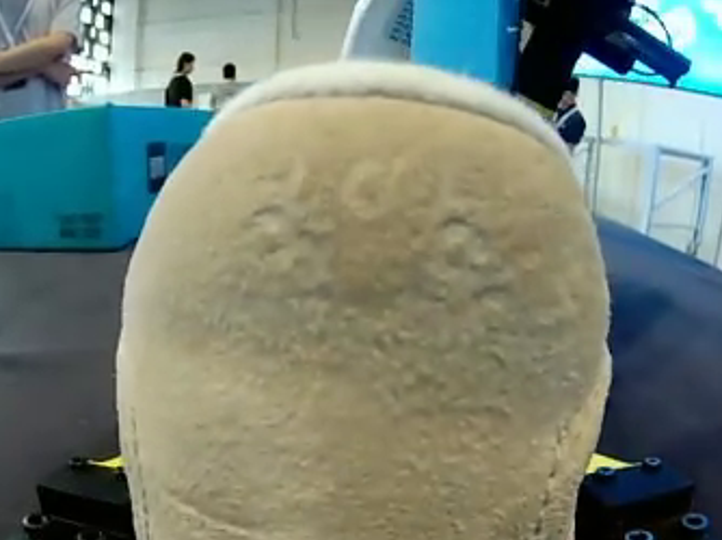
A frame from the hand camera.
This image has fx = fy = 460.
From the look of it, point (669, 264) is 41.7 cm from the camera.
From the look of it, point (714, 130) is 241.1 cm from the camera.
From the look of it, point (230, 329) is 4.8 cm from the camera.
From the look of it, point (686, 150) is 260.7 cm from the camera.
From the look of it, point (666, 143) is 276.7 cm from the camera.
